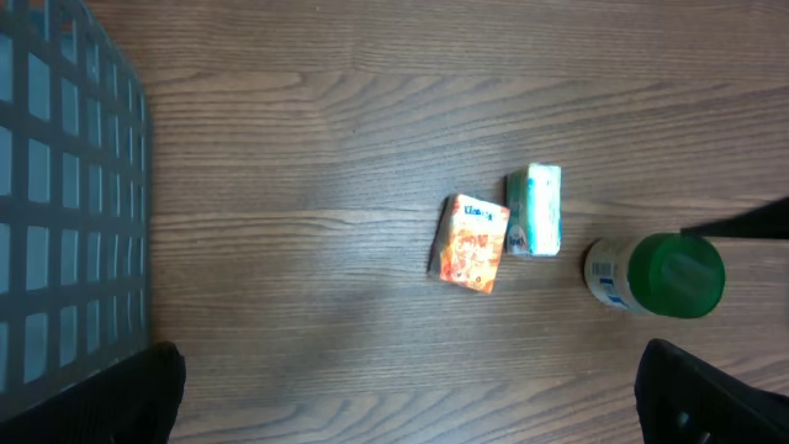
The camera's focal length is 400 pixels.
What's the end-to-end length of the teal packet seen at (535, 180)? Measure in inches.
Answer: 2.9in
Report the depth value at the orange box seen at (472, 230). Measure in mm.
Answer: 336mm
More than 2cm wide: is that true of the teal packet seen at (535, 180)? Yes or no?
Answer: Yes
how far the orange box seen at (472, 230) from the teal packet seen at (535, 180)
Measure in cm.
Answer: 6.4cm
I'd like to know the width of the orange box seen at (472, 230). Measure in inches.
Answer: 2.2in
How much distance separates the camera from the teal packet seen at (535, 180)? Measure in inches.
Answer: 12.8in
